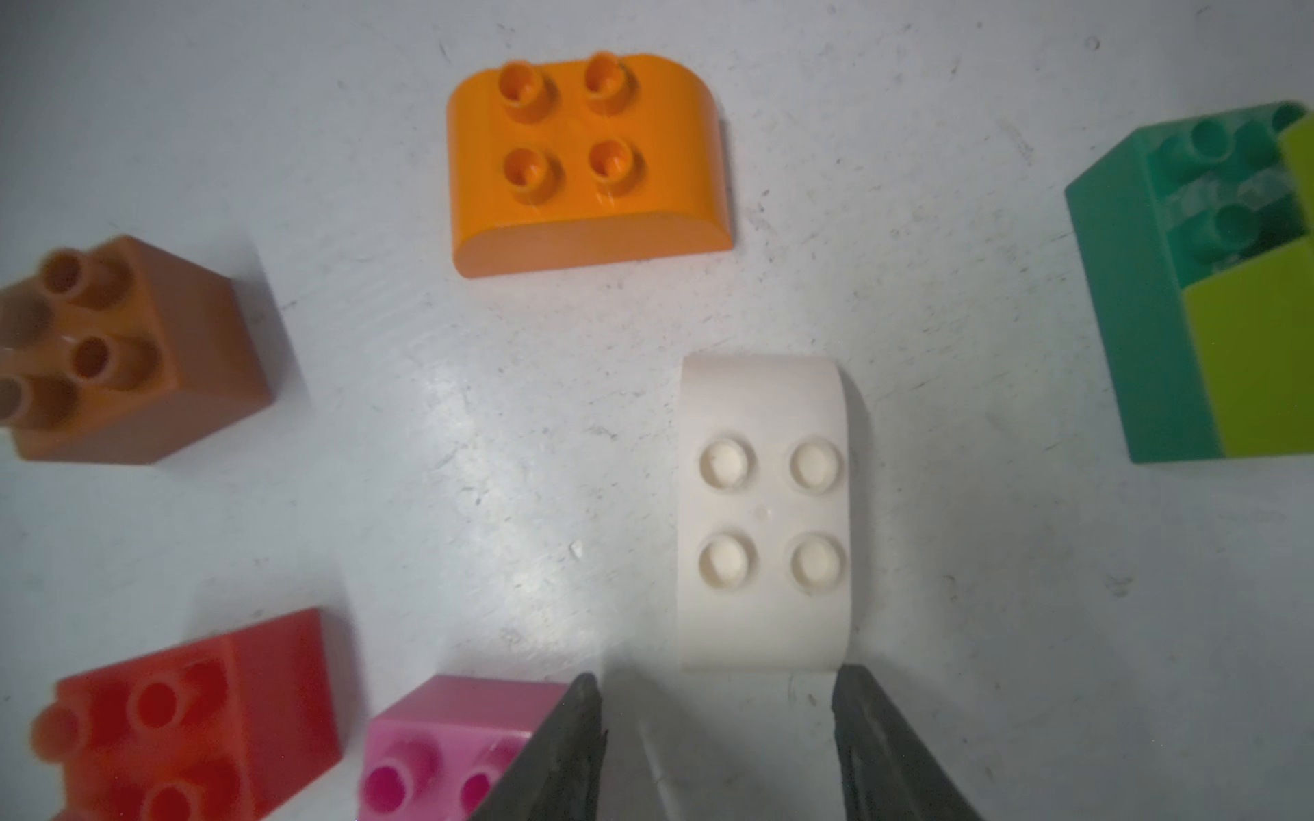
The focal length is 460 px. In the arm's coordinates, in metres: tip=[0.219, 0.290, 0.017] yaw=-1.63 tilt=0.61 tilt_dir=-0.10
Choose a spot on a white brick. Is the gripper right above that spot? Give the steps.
White brick: at (764, 513)
Spot straight below the gripper: (699, 682)
Gap right in the picture ≈ 0.011 m
Gap up in the picture ≈ 0.034 m
Picture right, in the arm's axes = (cos(yaw), sin(yaw)) = (cos(-1.63), sin(-1.63)) = (-0.059, -0.998)
Picture up, in the arm's axes = (-sin(yaw), cos(yaw)) = (0.998, -0.059)
Move = gap right * picture right + gap up * picture up = 0.011 * (-0.059, -0.998) + 0.034 * (0.998, -0.059) = (0.033, -0.013) m
New position = tip + move = (0.219, 0.290) + (0.033, -0.013) = (0.252, 0.277) m
Distance to move = sqrt(0.033^2 + (-0.013)^2) = 0.035 m
Lined up (within 0.02 m)? 0.035 >= 0.02, so no
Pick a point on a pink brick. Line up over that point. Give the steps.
Pink brick: at (454, 746)
Spot straight below the gripper: (699, 682)
Gap right in the picture ≈ -0.045 m
Gap up in the picture ≈ -0.005 m
Picture right, in the arm's axes = (cos(yaw), sin(yaw)) = (cos(-1.63), sin(-1.63)) = (-0.059, -0.998)
Picture up, in the arm's axes = (-sin(yaw), cos(yaw)) = (0.998, -0.059)
Move = gap right * picture right + gap up * picture up = -0.045 * (-0.059, -0.998) + (-0.005) * (0.998, -0.059) = (-0.002, 0.045) m
New position = tip + move = (0.219, 0.290) + (-0.002, 0.045) = (0.217, 0.335) m
Distance to move = sqrt((-0.002)^2 + 0.045^2) = 0.045 m
Lined up before the move (within 0.02 m)? 0.045 >= 0.02, so no
